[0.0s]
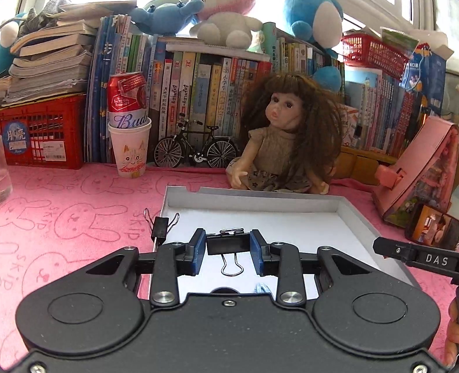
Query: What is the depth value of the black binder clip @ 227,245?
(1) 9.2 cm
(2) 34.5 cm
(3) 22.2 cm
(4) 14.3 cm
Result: (4) 14.3 cm
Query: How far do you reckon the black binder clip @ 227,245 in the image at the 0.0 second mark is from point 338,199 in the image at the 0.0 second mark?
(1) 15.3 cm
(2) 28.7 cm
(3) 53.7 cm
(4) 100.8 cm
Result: (2) 28.7 cm
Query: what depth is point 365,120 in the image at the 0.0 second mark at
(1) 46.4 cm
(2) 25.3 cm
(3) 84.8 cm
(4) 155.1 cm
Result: (1) 46.4 cm
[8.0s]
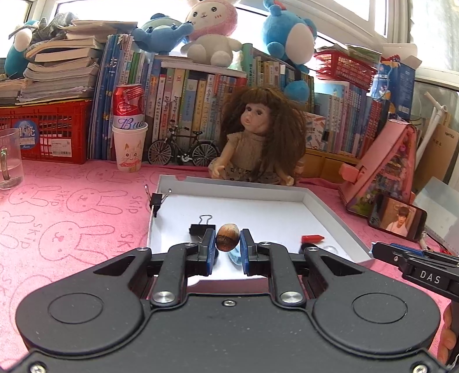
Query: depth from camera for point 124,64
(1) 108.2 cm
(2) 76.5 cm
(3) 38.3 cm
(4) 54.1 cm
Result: (3) 38.3 cm
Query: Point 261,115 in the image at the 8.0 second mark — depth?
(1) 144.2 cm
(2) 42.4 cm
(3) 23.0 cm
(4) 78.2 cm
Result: (2) 42.4 cm
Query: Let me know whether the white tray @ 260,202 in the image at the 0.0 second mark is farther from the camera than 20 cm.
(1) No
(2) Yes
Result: (2) Yes
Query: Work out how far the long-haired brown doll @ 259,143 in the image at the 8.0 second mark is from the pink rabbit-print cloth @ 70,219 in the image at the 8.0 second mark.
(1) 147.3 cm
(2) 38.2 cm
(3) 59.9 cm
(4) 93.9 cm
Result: (2) 38.2 cm
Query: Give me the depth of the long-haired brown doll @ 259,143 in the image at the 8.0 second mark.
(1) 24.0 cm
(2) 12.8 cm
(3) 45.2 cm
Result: (3) 45.2 cm
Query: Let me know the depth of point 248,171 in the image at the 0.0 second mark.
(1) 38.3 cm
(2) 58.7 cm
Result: (1) 38.3 cm
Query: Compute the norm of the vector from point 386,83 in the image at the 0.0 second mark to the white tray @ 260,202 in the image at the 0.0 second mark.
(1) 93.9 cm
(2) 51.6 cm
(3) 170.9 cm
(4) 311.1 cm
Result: (2) 51.6 cm
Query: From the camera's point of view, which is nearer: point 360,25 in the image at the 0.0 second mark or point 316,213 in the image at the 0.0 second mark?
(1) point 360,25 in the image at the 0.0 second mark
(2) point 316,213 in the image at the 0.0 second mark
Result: (2) point 316,213 in the image at the 0.0 second mark
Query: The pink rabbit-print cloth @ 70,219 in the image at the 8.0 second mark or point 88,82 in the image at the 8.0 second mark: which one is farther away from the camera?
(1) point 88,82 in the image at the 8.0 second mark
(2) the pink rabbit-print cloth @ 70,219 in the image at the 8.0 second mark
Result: (1) point 88,82 in the image at the 8.0 second mark
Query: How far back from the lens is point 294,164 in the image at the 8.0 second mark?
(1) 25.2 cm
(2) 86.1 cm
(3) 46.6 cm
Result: (3) 46.6 cm
